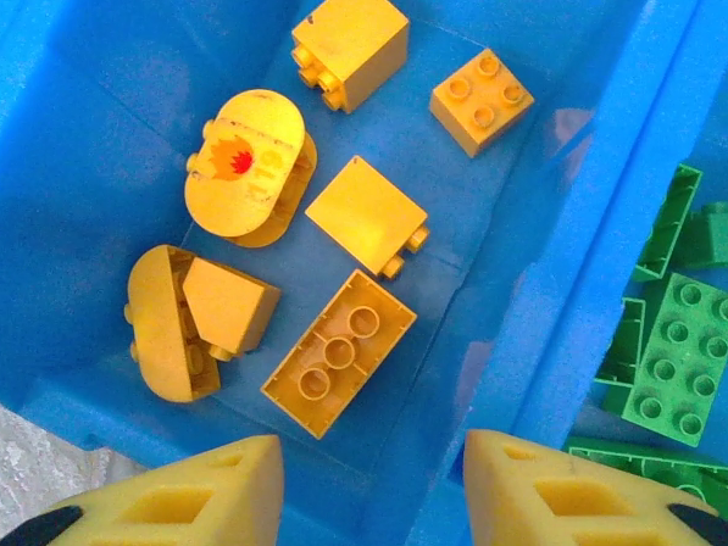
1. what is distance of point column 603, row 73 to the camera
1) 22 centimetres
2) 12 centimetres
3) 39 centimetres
2
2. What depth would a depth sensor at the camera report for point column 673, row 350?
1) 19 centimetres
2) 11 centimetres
1
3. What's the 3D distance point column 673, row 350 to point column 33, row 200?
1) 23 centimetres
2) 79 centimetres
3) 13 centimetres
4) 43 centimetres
1
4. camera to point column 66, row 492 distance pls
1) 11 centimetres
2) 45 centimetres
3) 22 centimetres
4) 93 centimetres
3
